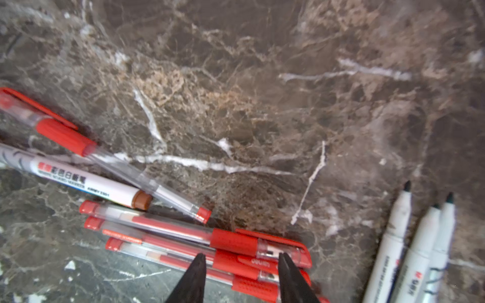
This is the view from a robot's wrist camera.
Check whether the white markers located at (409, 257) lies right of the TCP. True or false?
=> True.
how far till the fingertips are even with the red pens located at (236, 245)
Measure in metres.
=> ~0.008 metres.
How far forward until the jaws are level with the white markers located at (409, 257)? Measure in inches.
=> ~0.3 inches.
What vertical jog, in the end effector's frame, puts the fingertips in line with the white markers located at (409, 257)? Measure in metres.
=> Down by 0.021 metres.
